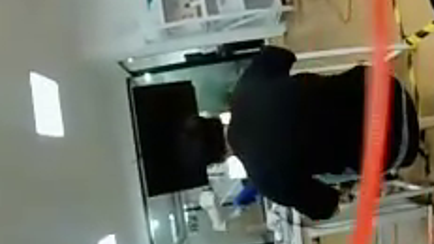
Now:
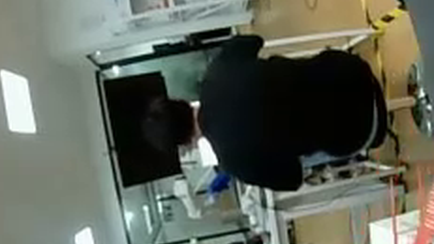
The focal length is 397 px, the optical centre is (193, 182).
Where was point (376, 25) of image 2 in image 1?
[410, 40]
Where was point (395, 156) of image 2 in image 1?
[425, 176]
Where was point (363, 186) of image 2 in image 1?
[391, 206]
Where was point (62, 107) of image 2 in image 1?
[92, 113]
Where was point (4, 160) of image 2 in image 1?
[30, 162]
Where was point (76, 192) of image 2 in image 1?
[101, 198]
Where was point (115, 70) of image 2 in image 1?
[146, 77]
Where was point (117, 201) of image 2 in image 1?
[143, 209]
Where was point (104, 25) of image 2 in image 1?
[137, 32]
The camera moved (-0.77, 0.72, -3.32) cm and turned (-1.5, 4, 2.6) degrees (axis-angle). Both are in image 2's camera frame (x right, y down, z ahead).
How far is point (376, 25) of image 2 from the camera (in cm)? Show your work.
Same point in image 1: (410, 40)
Lens distortion: too large to triangulate
Depth by eye: about 172.5 cm
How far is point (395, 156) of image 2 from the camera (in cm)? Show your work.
Same point in image 1: (425, 176)
Lens distortion: too large to triangulate
Depth by eye: about 192.8 cm
